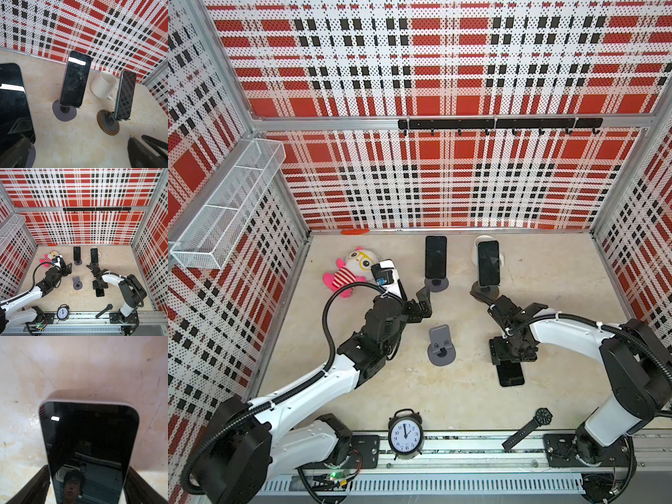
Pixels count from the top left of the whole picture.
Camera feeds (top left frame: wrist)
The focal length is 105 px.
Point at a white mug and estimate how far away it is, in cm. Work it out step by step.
Position in the image: (103, 86)
Endpoints: (100, 98), (108, 72)
Span in pixels = sqrt((108 - 100)**2 + (98 - 72)**2) = 27 px
Actual span ~ 11.5 cm
Depth = focal length * actual span / span in pixels = 105 * 11.5 / 27 = 44.7 cm
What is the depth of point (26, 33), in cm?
46.3
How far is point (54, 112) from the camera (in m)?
0.336
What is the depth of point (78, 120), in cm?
35.3
